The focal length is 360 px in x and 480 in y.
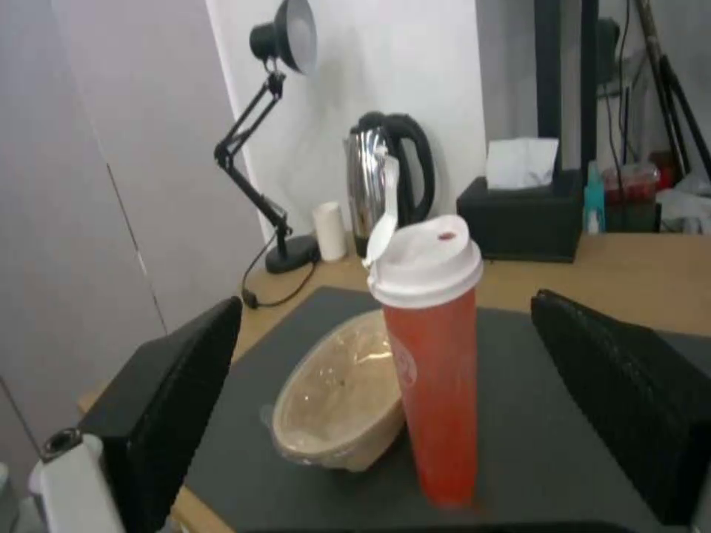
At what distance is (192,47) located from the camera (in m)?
1.134

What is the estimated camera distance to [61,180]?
3.306 feet

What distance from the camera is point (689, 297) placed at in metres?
0.480

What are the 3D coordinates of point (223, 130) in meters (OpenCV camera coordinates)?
(-0.453, -0.354, 1.221)

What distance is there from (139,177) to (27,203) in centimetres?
27.4

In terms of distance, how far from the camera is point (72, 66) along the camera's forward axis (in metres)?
0.987

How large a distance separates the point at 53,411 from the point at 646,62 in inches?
124.22

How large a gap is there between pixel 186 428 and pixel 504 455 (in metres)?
0.353

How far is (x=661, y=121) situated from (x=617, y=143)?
52.00 inches

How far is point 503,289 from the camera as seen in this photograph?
60.8cm

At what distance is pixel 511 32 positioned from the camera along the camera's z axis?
774mm

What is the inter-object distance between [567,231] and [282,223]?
0.648m

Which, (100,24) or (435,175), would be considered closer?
(435,175)

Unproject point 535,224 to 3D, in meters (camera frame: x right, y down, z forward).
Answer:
(0.315, -0.059, 0.630)

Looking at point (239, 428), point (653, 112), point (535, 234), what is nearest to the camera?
point (239, 428)

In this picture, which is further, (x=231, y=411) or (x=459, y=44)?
(x=459, y=44)

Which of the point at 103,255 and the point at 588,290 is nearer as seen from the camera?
the point at 588,290

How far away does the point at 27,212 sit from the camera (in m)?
0.978

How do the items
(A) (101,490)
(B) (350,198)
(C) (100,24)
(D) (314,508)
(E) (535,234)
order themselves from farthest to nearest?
(C) (100,24) → (B) (350,198) → (E) (535,234) → (D) (314,508) → (A) (101,490)

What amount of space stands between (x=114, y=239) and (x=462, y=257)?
3.849 ft

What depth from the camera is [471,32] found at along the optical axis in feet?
2.295

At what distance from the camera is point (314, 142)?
105.8 centimetres

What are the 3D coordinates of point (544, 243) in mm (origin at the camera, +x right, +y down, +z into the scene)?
(333, -34, 632)
